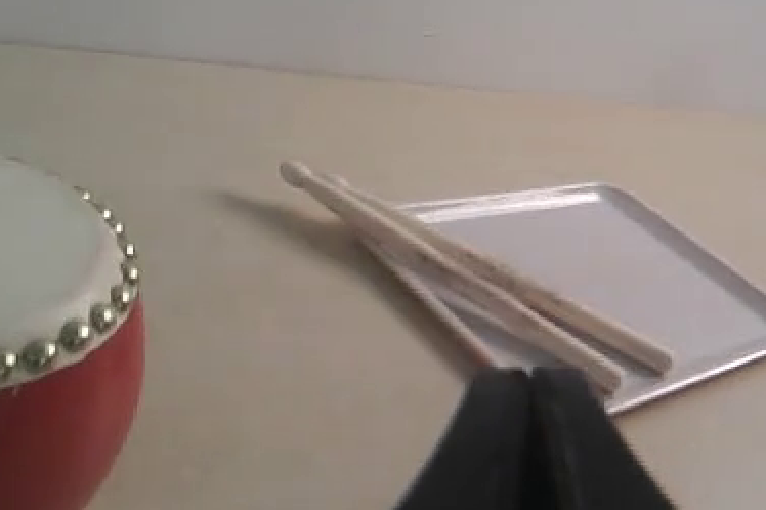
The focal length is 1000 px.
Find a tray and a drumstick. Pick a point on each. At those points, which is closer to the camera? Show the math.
Tray: at (588, 240), depth ≈ 68.1 cm
Drumstick: at (365, 220), depth ≈ 56.2 cm
Comparison: 56.2 < 68.1
Closer to the camera: drumstick
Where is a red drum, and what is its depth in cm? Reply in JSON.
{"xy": [5, 326], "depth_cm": 27.2}
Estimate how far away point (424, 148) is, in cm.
72.2
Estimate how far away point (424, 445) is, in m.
0.445
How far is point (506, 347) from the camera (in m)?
0.533
